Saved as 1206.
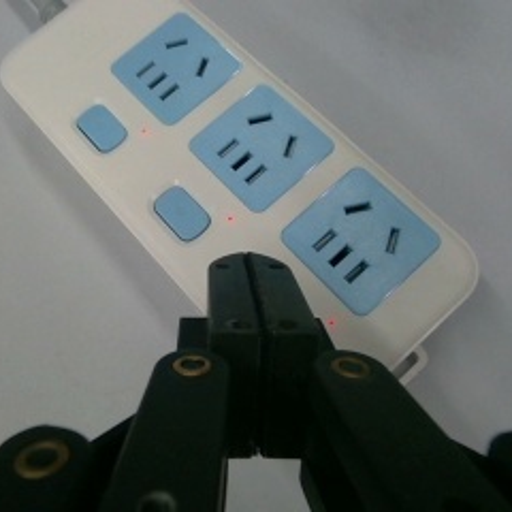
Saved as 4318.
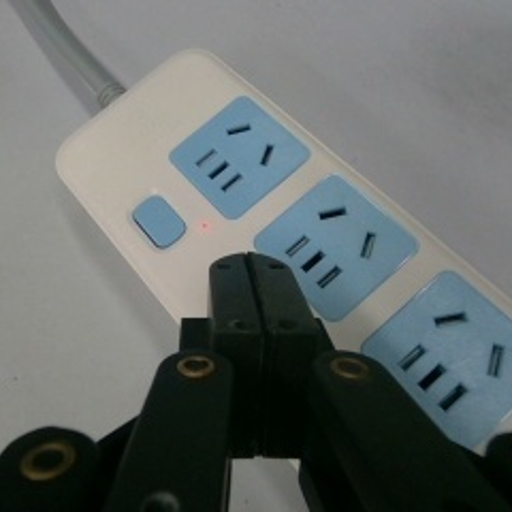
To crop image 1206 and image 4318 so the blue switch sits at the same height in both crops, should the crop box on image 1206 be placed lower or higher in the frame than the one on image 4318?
higher
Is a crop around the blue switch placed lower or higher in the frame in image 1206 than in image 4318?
higher
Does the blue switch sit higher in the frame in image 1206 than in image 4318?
yes
